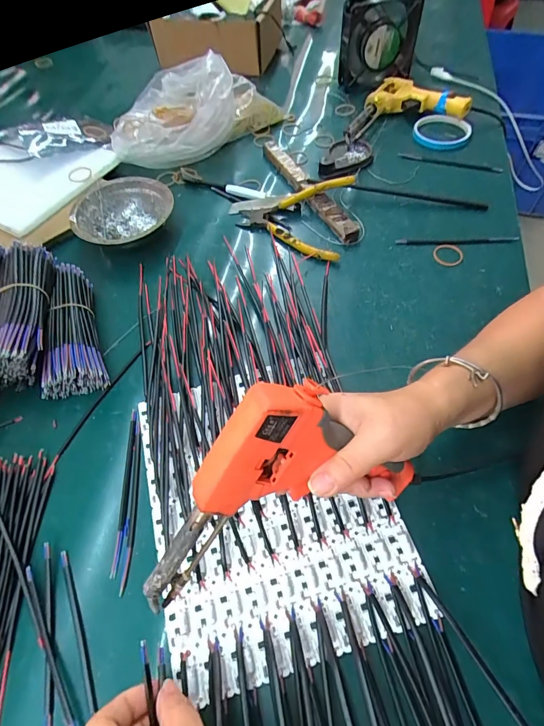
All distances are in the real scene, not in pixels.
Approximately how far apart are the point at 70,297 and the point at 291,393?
319 millimetres

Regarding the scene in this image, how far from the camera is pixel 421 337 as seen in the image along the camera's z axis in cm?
41.5

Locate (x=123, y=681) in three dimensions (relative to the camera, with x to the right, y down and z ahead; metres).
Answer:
(-0.104, 0.223, 0.273)

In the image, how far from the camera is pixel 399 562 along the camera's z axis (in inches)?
12.00

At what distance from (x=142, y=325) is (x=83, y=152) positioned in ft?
0.984

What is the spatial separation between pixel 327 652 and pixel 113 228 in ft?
1.689

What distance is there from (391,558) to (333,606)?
0.191 feet

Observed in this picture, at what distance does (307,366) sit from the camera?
1.285ft

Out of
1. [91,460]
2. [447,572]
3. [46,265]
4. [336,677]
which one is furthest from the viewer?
[46,265]

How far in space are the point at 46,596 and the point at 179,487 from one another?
0.405ft

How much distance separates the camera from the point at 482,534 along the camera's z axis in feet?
1.023

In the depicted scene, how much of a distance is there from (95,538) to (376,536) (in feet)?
0.755

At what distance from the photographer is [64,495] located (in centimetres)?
34.4

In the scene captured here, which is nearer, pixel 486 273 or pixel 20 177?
pixel 486 273

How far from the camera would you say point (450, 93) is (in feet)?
2.033

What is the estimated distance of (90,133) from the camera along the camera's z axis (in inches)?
22.21

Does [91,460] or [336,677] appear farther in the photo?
[91,460]

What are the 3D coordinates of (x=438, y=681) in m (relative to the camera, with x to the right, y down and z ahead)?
(0.114, 0.217, 0.267)

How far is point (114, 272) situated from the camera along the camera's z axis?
49.2 cm

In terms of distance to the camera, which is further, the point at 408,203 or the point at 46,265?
the point at 408,203

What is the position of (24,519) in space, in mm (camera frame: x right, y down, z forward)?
(-209, 132, 329)

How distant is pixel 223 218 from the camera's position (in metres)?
0.522

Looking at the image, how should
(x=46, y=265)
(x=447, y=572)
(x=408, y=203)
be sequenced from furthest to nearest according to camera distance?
(x=408, y=203), (x=46, y=265), (x=447, y=572)
